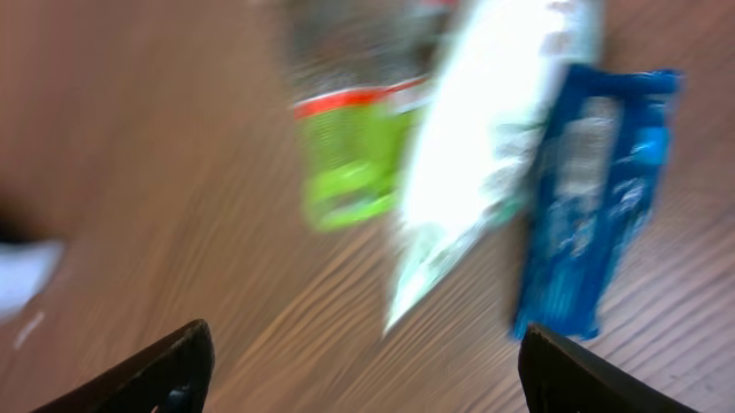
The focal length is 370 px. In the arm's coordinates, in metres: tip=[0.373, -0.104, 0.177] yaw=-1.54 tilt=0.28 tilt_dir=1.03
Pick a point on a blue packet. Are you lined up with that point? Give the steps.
Blue packet: at (601, 160)
Going straight down, the gripper lands at: (424, 193)
Offset right in the picture ≈ 0.095 m
Offset up in the picture ≈ 0.030 m
Picture right, in the arm's axes = (cos(yaw), sin(yaw)) = (cos(-1.54), sin(-1.54)) = (0.031, -1.000)
Picture up, in the arm's axes = (-sin(yaw), cos(yaw)) = (1.000, 0.031)
Move = offset right * picture right + offset up * picture up = 0.095 * (0.031, -1.000) + 0.030 * (1.000, 0.031) = (0.033, -0.094) m
Goal = tip + move = (0.373, -0.104) + (0.033, -0.094) = (0.406, -0.198) m
Distance to move = sqrt(0.033^2 + (-0.094)^2) = 0.100 m
Lined up (within 0.02 m)? 0.100 >= 0.02, so no
